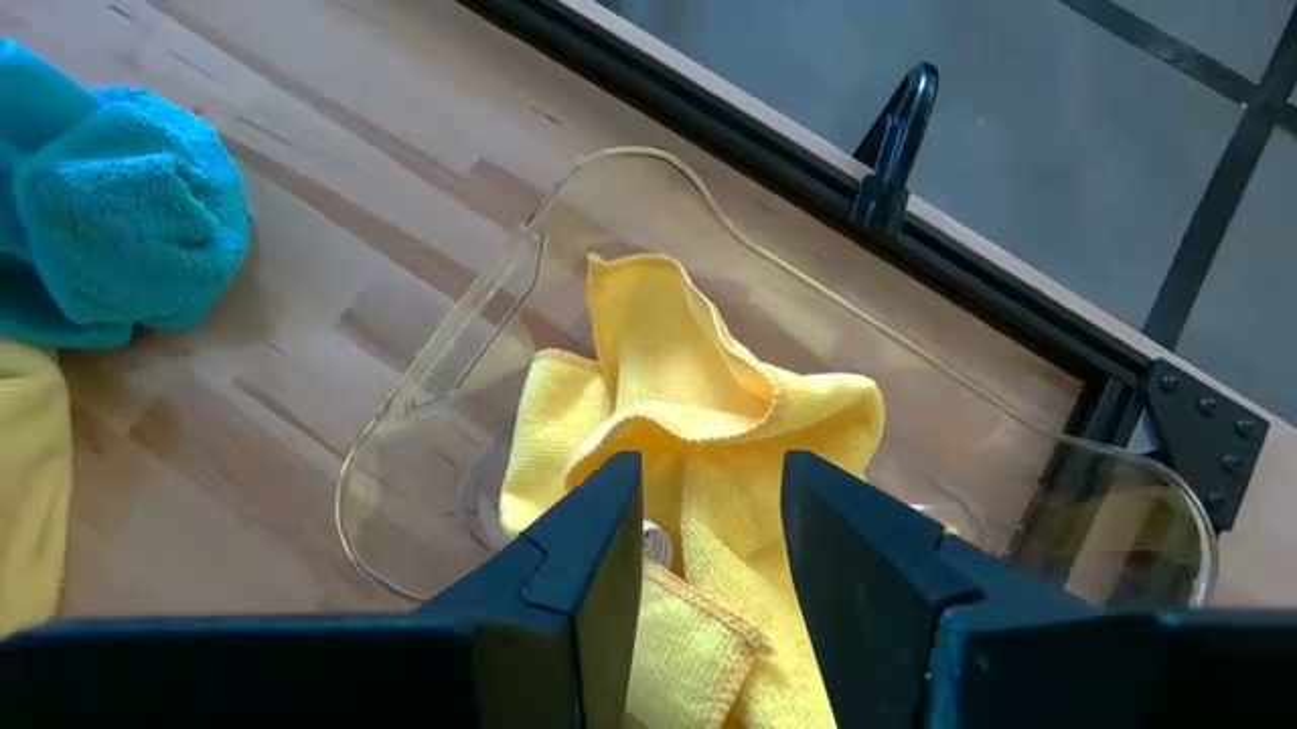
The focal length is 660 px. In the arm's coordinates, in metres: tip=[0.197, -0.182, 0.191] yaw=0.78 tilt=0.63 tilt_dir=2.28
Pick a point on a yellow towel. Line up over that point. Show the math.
Yellow towel: pixel (679, 436)
Where the gripper would land: (675, 511)
Error right in the image ≈ 0.001 m
Error up in the image ≈ 0.023 m
Image right, in the arm's axes = (cos(yaw), sin(yaw)) = (cos(0.78), sin(0.78)) = (0.711, 0.703)
Image up, in the arm's axes = (-sin(yaw), cos(yaw)) = (-0.703, 0.711)
Move = error right * image right + error up * image up = 0.001 * (0.711, 0.703) + 0.023 * (-0.703, 0.711) = (-0.015, 0.017) m
New position = tip + move = (0.197, -0.182) + (-0.015, 0.017) = (0.182, -0.165) m
Distance to move = sqrt((-0.015)^2 + 0.017^2) = 0.023 m
Lined up before the move (within 0.02 m)? 0.023 >= 0.02, so no
